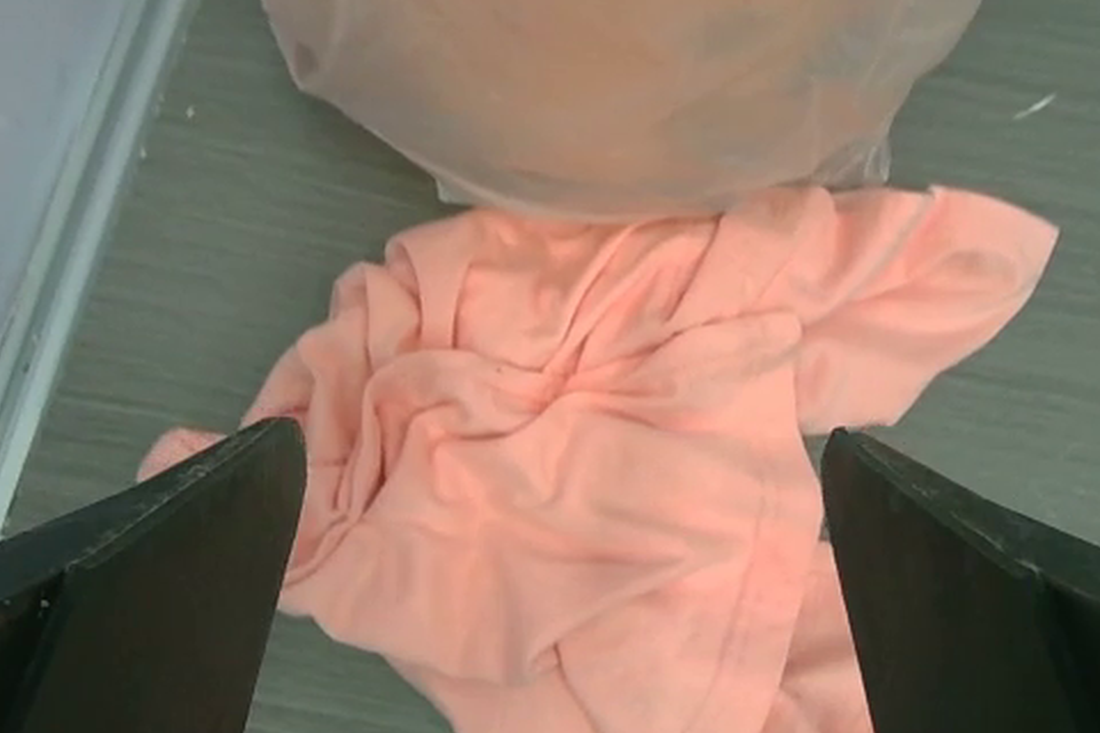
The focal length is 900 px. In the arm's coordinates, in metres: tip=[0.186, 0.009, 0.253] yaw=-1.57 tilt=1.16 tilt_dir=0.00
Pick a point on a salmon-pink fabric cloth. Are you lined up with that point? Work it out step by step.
Salmon-pink fabric cloth: pixel (564, 505)
Where the gripper would land if it went straight down: (558, 528)
Offset right in the picture ≈ 0.003 m
Offset up in the picture ≈ 0.009 m
Picture right, in the arm's axes = (cos(yaw), sin(yaw)) = (cos(-1.57), sin(-1.57)) = (0.001, -1.000)
Picture up, in the arm's axes = (-sin(yaw), cos(yaw)) = (1.000, 0.001)
Move = offset right × picture right + offset up × picture up = 0.003 × (0.001, -1.000) + 0.009 × (1.000, 0.001) = (0.009, -0.003) m
New position = tip + move = (0.186, 0.009) + (0.009, -0.003) = (0.195, 0.006) m
Distance to move = √(0.009² + (-0.003)²) = 0.009 m
Lined up (within 0.02 m)? 0.009 < 0.02, so yes
